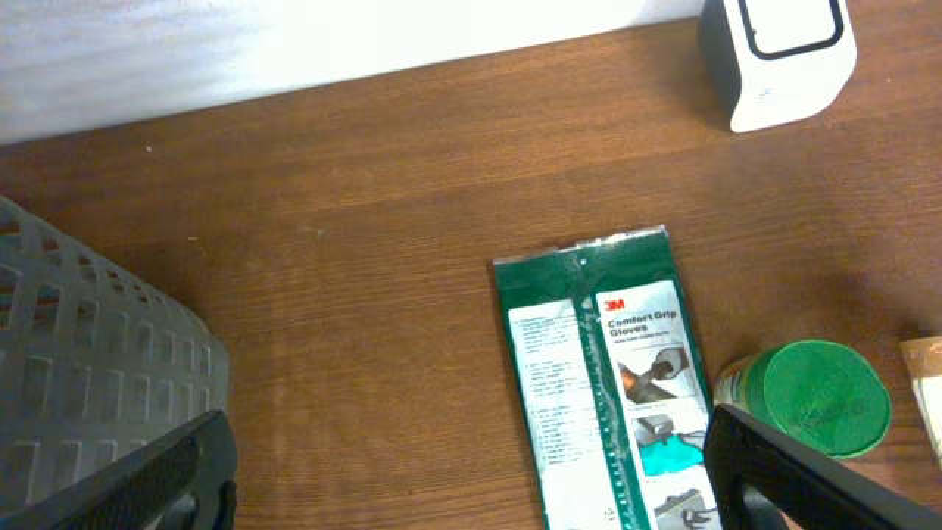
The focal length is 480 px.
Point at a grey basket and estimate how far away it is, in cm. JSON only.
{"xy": [115, 361], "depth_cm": 25.9}
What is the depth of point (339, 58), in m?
0.473
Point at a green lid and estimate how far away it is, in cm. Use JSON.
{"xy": [819, 392], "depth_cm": 27.1}
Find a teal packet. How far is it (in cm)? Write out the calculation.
Pixel: (596, 323)
Edges: (524, 410), (702, 374)
Size in the image = √((702 - 524)² + (410 - 374)²) = 182 px
Physical size ≈ 13.2 cm
Depth = focal length × physical size / size in the image = 480 × 13.2 / 182 = 34.8 cm
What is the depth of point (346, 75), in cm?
49.5
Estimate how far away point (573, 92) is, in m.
0.459
